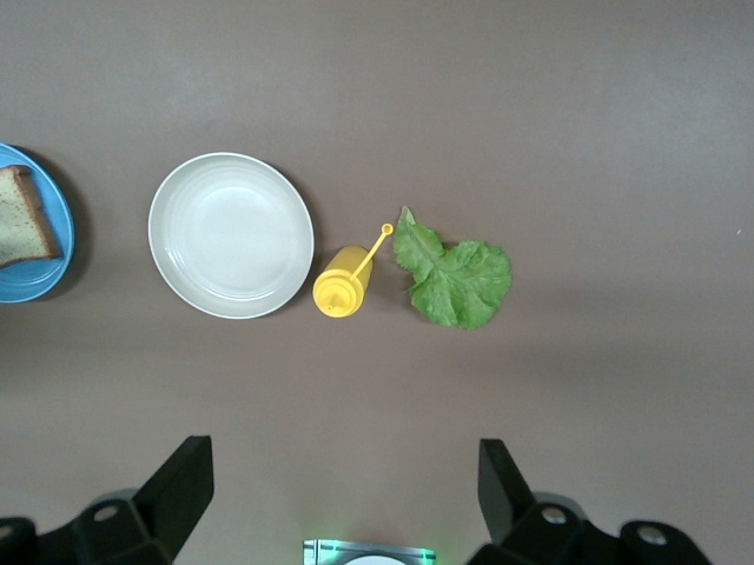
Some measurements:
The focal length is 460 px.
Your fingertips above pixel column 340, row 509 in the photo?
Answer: Yes.
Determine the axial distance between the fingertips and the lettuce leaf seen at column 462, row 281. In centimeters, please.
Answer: About 38.4 cm along the axis.
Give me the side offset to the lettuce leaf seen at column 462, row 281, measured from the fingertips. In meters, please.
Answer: Roughly 0.113 m to the right.
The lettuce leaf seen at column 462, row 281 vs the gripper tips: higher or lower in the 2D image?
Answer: The lettuce leaf seen at column 462, row 281 is higher in the 2D image.
